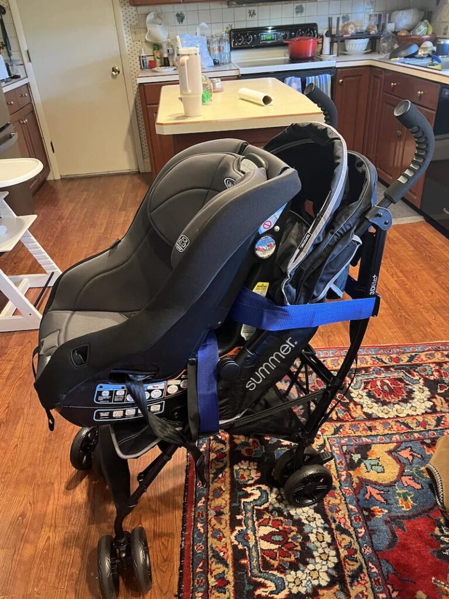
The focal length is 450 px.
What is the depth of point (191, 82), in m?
1.959
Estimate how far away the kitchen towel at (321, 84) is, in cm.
369.1
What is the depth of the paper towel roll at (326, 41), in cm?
398.4
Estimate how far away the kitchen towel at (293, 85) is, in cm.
361.1
